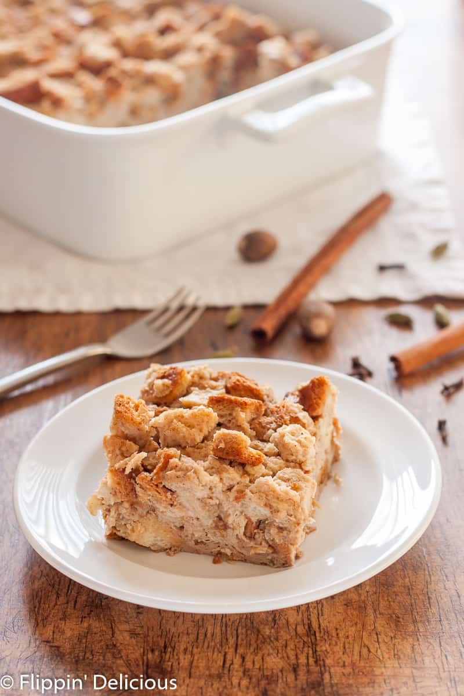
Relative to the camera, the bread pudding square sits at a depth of 461 mm.
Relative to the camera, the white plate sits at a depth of 454 mm.
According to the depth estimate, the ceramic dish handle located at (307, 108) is 625 mm from the camera.
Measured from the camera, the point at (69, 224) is 647 mm away.
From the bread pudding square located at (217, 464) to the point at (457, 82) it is 487 mm.
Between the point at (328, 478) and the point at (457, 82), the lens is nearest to the point at (328, 478).
